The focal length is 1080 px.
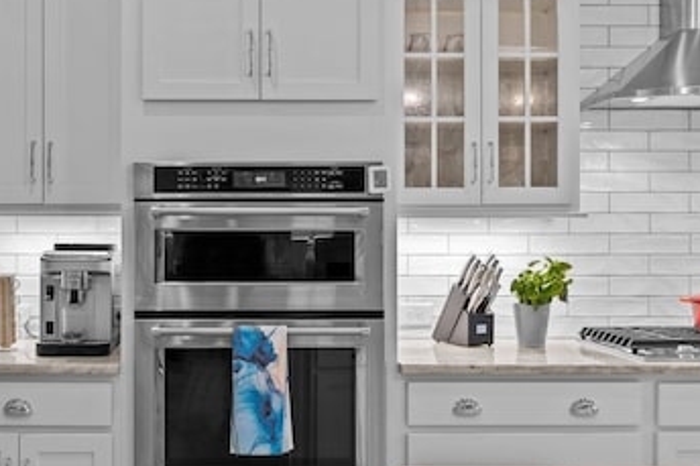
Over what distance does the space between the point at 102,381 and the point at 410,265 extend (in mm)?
1290

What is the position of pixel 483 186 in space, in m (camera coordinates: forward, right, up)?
(3.74, 0.45, 0.16)

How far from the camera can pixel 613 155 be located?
4168 mm

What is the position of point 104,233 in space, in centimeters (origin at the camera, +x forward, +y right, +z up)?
(389, -89, 0)

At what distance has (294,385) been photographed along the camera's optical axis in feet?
11.0

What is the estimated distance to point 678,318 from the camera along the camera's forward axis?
4.19 metres

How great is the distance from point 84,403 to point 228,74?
112cm

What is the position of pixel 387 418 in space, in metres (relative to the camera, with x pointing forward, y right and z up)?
(3.39, 0.11, -0.57)

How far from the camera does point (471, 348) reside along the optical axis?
3717mm

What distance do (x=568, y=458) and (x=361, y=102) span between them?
1277mm

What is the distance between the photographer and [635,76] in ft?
11.9

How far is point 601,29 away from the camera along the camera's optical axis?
13.6ft

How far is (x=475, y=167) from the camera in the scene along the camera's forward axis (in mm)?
3741

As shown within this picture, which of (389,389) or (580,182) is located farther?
(580,182)

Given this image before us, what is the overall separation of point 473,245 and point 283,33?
3.78ft

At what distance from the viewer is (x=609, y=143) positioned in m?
4.17

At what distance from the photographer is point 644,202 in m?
4.19

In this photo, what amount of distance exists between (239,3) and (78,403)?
4.41 feet

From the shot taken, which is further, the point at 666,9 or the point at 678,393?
the point at 666,9

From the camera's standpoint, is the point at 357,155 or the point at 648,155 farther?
the point at 648,155

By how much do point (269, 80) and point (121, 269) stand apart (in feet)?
2.55
